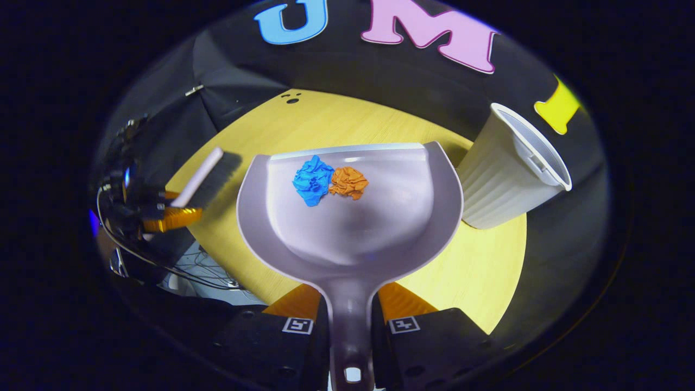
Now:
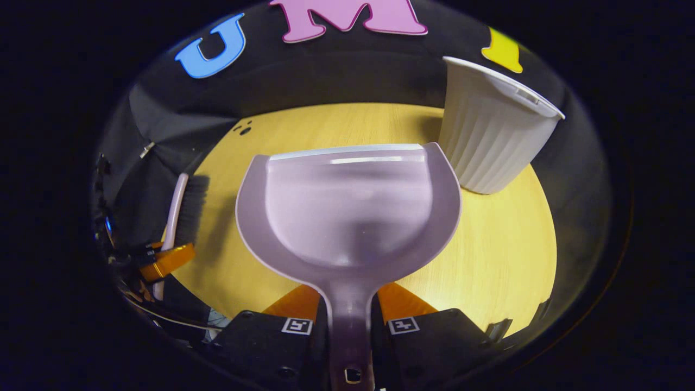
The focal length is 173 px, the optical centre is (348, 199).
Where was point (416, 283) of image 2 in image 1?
hidden
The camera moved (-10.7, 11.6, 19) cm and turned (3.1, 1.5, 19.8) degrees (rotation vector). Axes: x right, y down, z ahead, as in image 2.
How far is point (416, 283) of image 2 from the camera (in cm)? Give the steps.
Same point in image 1: hidden, so can't triangulate
Depth by eye ≈ 20.7 cm
